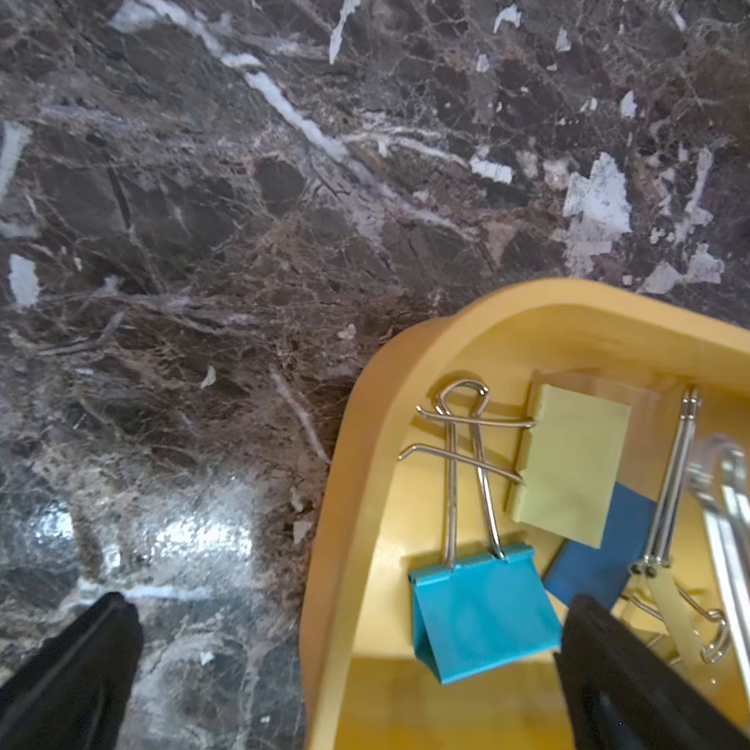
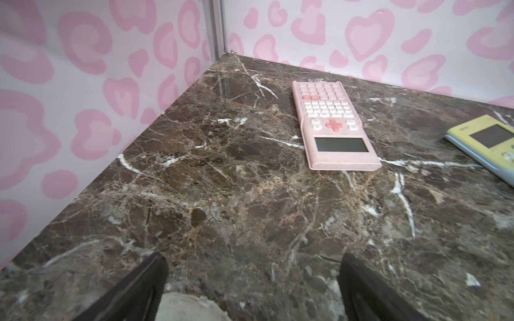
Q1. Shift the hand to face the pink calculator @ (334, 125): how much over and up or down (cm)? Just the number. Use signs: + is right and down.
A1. (10.7, -2.0)

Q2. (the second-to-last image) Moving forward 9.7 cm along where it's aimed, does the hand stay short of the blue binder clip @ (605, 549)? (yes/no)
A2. No.

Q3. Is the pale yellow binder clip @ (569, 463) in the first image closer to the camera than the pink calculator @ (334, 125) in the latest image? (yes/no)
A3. Yes.

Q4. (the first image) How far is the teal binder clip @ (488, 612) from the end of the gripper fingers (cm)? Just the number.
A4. 9.3

